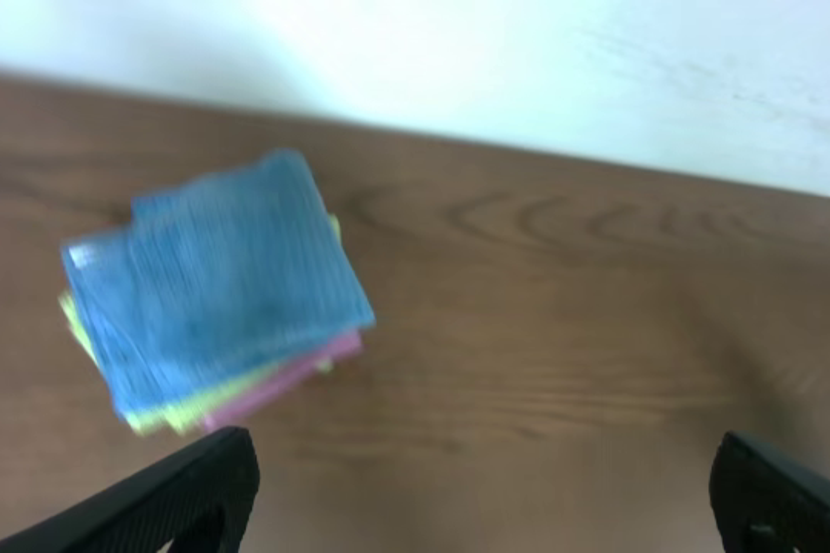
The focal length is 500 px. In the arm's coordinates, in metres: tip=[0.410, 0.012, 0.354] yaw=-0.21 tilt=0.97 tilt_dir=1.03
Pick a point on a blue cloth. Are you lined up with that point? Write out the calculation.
Blue cloth: at (217, 289)
Where the gripper would land, going straight down: (276, 494)
Error right in the picture: about -0.066 m
Error up in the picture: about 0.115 m
Picture right, in the arm's axes = (cos(yaw), sin(yaw)) = (cos(-0.21), sin(-0.21)) = (0.978, -0.208)
Picture up, in the arm's axes = (-sin(yaw), cos(yaw)) = (0.208, 0.978)
Move = error right * picture right + error up * picture up = -0.066 * (0.978, -0.208) + 0.115 * (0.208, 0.978) = (-0.041, 0.126) m
New position = tip + move = (0.410, 0.012) + (-0.041, 0.126) = (0.369, 0.138) m
Length of the move = sqrt((-0.041)^2 + 0.126^2) = 0.133 m
Lined up (within 0.02 m)? 0.133 >= 0.02, so no
